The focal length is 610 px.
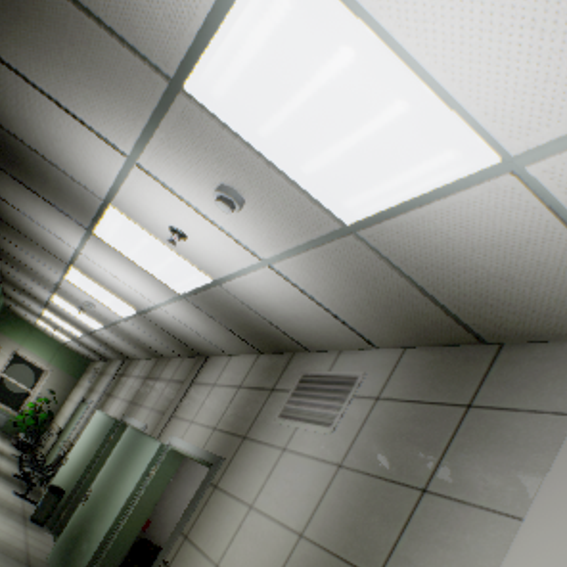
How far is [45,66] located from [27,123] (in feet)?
2.97

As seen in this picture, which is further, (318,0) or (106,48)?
(106,48)

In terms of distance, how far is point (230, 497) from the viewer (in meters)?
4.61

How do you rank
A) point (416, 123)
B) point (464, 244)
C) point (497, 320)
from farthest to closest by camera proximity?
point (497, 320), point (464, 244), point (416, 123)

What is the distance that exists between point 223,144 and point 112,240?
266 cm

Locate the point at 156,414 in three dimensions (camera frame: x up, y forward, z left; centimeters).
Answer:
(-181, 807, 175)

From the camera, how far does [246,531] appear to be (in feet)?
13.3

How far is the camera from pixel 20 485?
11.2 meters

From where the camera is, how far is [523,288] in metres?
2.69

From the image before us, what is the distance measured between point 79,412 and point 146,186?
11499 mm

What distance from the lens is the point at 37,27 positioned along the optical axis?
295 cm

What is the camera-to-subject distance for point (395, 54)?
203 centimetres

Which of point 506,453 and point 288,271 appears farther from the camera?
point 288,271

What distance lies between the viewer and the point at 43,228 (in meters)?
6.31

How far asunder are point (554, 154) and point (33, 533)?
8578 mm

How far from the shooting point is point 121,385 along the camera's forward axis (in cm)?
1159

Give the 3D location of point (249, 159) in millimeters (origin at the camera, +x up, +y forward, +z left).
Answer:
(539, 2965, 168)

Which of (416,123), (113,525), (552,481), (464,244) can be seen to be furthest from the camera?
(113,525)

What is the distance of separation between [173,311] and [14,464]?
30.7ft

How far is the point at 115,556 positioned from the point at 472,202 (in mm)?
5600

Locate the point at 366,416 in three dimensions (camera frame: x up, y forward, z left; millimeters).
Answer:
(-848, 3807, -513)

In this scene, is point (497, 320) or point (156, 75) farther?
point (497, 320)

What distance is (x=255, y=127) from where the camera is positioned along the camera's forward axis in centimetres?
272
